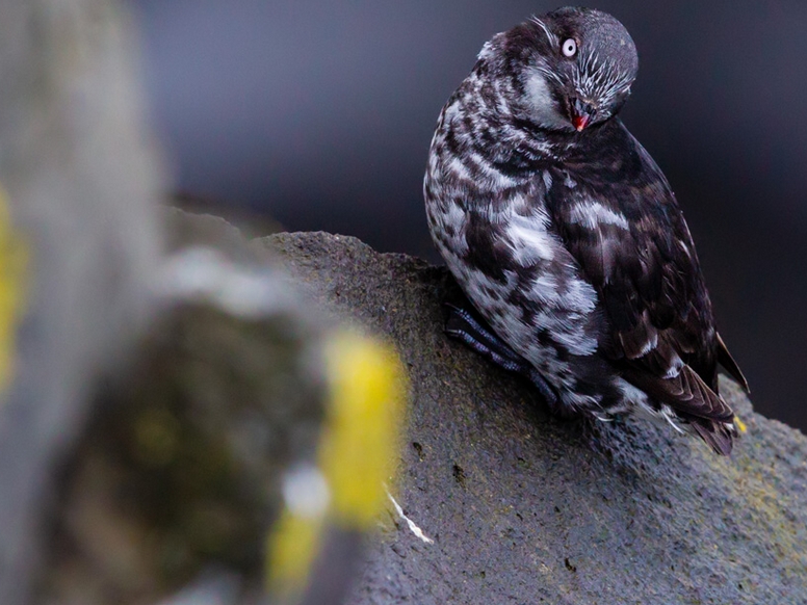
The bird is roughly 7 cm across.
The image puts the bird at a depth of 43 cm.
